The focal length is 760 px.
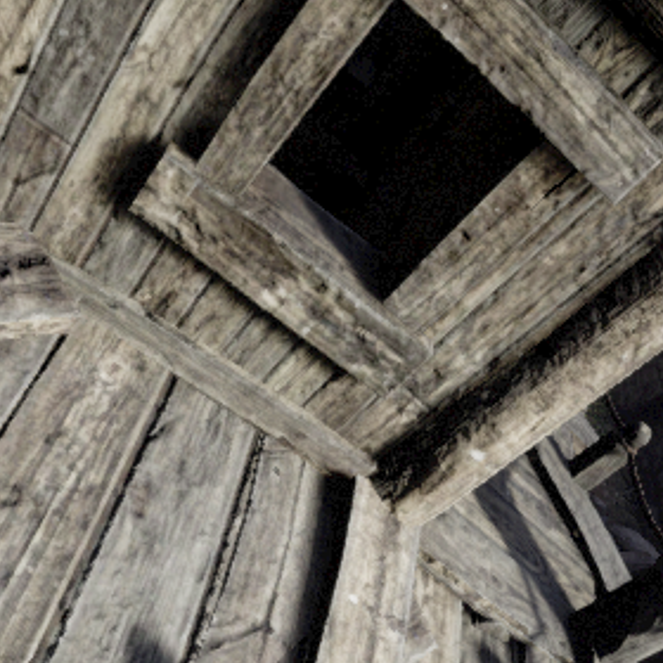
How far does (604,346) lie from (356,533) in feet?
4.62

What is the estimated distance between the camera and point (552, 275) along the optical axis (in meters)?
3.14

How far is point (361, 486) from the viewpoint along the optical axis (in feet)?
12.4

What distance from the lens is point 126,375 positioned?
3.32 meters

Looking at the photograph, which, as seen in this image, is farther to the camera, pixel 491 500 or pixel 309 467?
pixel 491 500

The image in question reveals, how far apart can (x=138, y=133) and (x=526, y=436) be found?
6.87 ft

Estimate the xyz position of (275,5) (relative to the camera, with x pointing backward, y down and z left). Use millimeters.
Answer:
(-2683, -1063, 195)

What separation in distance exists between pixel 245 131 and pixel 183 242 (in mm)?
505

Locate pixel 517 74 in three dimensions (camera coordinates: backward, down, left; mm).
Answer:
(-2612, -807, -591)

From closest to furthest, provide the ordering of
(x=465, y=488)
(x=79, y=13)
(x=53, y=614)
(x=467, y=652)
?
(x=53, y=614) < (x=79, y=13) < (x=465, y=488) < (x=467, y=652)

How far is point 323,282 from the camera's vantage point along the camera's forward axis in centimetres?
312

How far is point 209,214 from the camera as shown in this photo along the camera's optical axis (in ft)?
9.76

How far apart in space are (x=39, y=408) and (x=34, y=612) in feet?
2.67

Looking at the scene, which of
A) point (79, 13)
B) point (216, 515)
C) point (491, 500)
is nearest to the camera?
point (79, 13)

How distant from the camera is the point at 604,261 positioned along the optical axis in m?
3.08

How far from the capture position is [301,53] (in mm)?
2682

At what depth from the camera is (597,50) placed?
2.71 m

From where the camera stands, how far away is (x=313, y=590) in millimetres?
3370

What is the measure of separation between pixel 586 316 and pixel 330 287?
1.05 metres

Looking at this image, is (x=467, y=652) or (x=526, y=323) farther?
(x=467, y=652)

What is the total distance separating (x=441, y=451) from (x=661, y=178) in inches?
58.5

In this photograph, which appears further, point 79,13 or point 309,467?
point 309,467

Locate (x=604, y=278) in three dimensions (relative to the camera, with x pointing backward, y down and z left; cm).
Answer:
(-311, -19, -107)
